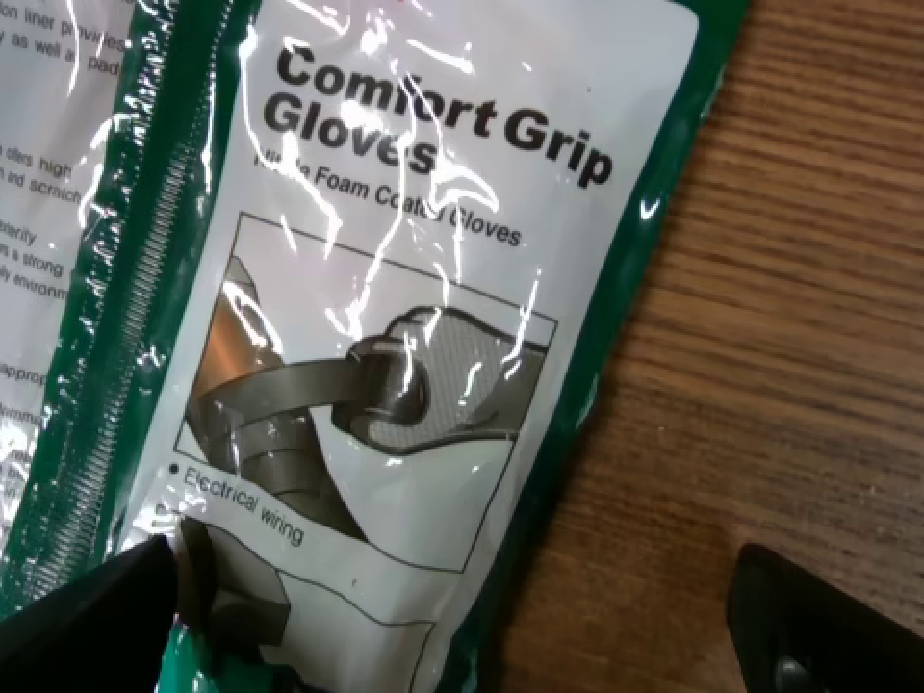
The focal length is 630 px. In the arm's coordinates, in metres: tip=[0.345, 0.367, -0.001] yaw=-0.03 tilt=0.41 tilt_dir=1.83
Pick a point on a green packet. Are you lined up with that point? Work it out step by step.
Green packet: pixel (391, 170)
Spot straight below the gripper: (450, 574)
Offset right in the picture: about -0.008 m
Offset up in the picture: about 0.060 m
Picture right, in the arm's axes = (cos(yaw), sin(yaw)) = (cos(-0.03), sin(-0.03)) = (1.000, -0.030)
Picture up, in the arm's axes = (-sin(yaw), cos(yaw)) = (0.030, 1.000)
Move = offset right * picture right + offset up * picture up = -0.008 * (1.000, -0.030) + 0.060 * (0.030, 1.000) = (-0.006, 0.060) m
New position = tip + move = (0.345, 0.367) + (-0.006, 0.060) = (0.339, 0.427) m
Distance to move = sqrt((-0.006)^2 + 0.060^2) = 0.060 m
Lined up (within 0.02 m)? 0.060 >= 0.02, so no
